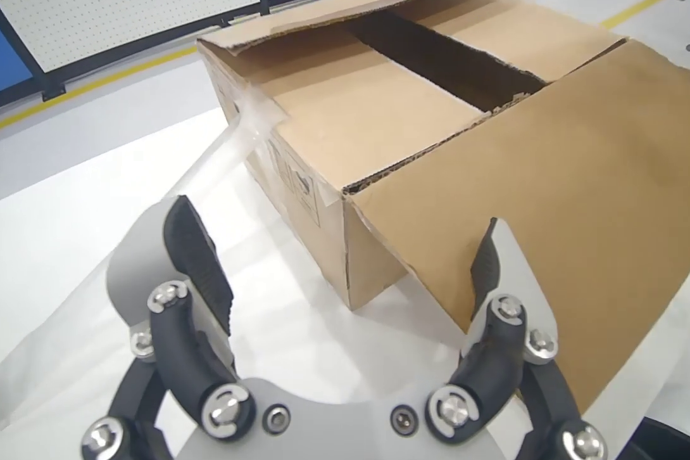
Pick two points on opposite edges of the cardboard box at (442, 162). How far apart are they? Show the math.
Physical size: about 33.6 cm
Edges: (358, 307), (535, 5)
Size in pixels = sqrt((535 - 358)^2 + (307 - 5)^2) = 350 px
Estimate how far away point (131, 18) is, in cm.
177.1
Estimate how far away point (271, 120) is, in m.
0.19
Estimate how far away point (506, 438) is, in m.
0.21
